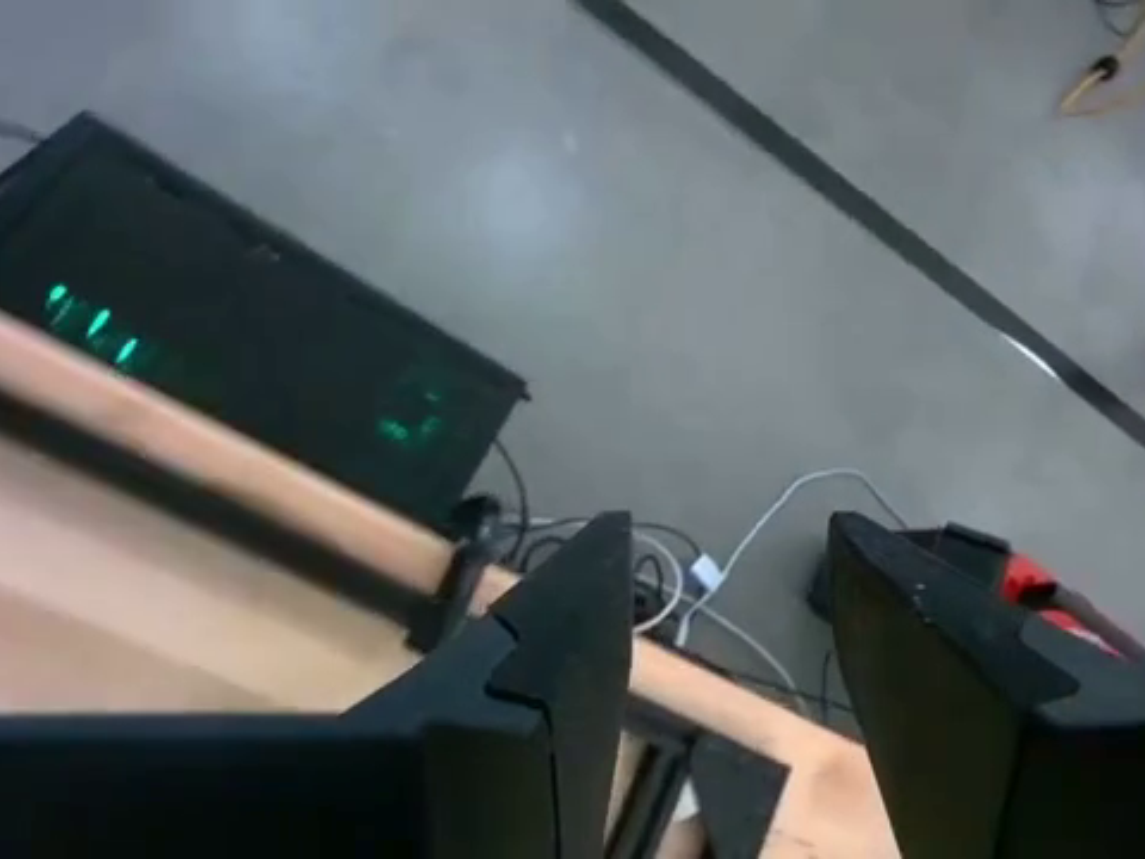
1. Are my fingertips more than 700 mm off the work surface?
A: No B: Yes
A
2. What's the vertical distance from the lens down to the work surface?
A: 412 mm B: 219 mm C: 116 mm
A
